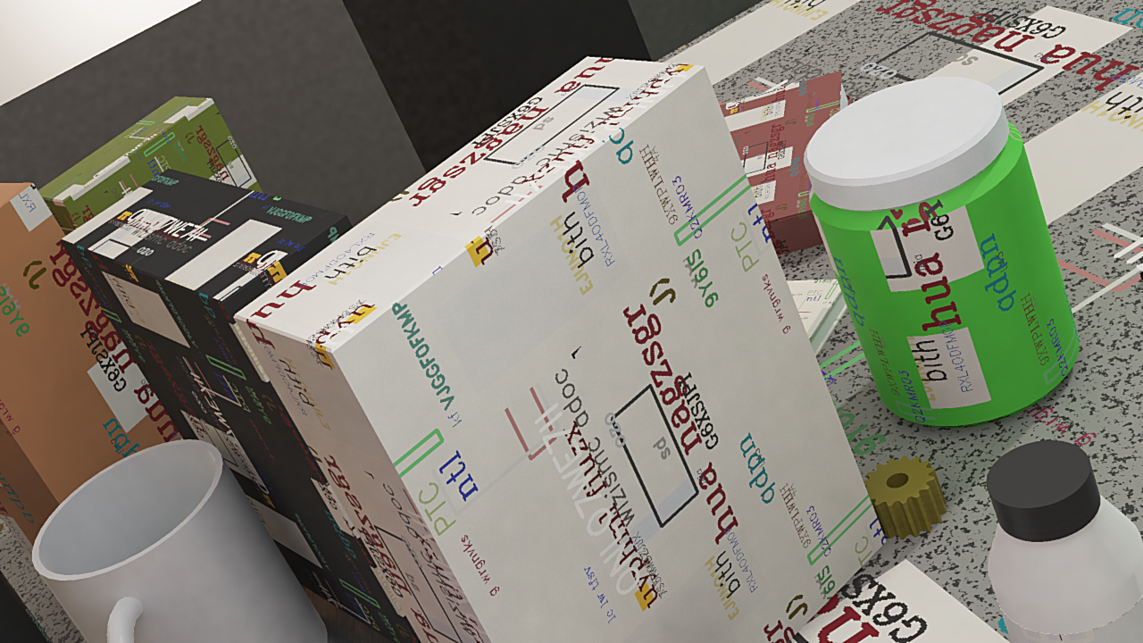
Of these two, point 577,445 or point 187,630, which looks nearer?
point 577,445

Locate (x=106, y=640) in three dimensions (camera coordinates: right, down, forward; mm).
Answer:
(-187, 129, 683)

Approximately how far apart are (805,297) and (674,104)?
0.272 meters

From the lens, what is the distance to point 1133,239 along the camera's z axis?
757 millimetres

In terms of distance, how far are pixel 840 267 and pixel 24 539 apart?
1.444ft

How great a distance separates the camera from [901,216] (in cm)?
63.9

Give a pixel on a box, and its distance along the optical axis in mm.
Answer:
(576,383), 542 mm

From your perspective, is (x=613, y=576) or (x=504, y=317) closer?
(x=504, y=317)

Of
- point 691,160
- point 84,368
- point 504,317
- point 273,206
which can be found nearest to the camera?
point 504,317

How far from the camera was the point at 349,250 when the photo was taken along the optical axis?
1.763 feet

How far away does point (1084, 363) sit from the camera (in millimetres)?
697

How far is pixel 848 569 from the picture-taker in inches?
25.20

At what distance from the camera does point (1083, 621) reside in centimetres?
48.9

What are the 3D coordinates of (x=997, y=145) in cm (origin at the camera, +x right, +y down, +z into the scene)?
(16.1, -6.7, 64.0)

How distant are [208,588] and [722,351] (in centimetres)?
24.0

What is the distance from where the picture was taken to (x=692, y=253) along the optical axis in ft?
1.849

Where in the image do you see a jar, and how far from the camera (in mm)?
[942,252], 642 mm

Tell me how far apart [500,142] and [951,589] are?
0.232 meters

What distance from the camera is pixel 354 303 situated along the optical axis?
1.653 ft
